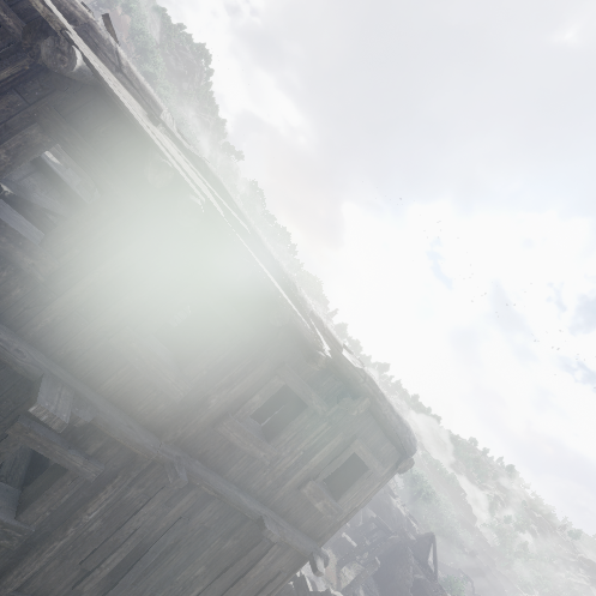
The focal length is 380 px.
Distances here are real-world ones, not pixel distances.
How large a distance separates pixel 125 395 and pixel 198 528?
9.50 feet

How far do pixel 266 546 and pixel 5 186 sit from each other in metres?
8.09

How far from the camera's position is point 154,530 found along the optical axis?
6265 millimetres

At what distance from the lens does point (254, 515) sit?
22.8 ft

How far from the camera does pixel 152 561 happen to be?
6510mm

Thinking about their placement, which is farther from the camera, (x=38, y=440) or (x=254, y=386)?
(x=254, y=386)

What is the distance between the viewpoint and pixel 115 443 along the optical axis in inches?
215

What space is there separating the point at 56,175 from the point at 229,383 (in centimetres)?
774

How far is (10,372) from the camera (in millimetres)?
4519

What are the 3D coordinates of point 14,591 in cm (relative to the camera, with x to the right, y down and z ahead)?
(-392, 402, 565)

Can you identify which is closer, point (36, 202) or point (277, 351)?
point (277, 351)

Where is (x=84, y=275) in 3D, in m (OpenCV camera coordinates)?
(-2.50, -0.28, 4.46)

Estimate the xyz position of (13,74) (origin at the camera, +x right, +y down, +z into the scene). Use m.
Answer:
(-2.71, -2.12, 3.46)

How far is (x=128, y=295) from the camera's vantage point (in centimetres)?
476

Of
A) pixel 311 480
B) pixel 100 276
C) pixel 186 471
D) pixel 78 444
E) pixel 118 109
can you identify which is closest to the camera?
pixel 118 109

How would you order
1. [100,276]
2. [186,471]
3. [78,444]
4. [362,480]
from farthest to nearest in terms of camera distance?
[362,480] > [186,471] > [78,444] > [100,276]

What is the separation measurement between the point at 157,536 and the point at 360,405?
12.6ft

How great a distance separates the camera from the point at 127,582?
6.30 m

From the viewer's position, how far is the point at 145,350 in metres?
5.03

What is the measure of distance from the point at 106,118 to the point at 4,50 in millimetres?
967

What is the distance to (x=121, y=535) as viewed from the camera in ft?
19.6

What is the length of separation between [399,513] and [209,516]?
65508 millimetres

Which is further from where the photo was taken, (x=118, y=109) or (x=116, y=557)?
(x=116, y=557)
